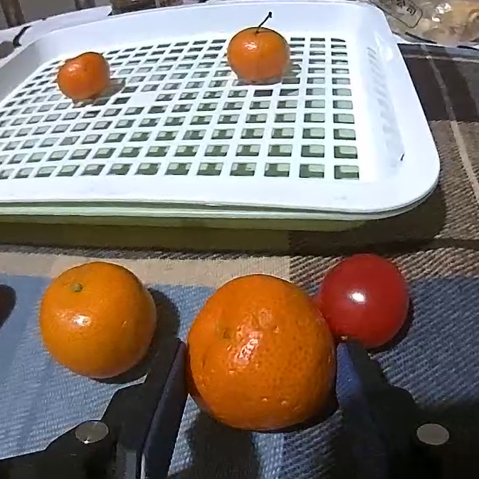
Which way would you flick the tangerine at (262,351), left or right from the camera's view, to widen its gap to the tomato at (365,303)? left
If a marble started at the white slotted tray at (333,142) and rolled straight toward the left edge of the photo, would it cross the photo's centre line? yes
An arm moving in from the image's left side grabs the first object it reaches horizontally. Which is it, the tangerine at (262,351) or the tomato at (365,303)? the tangerine
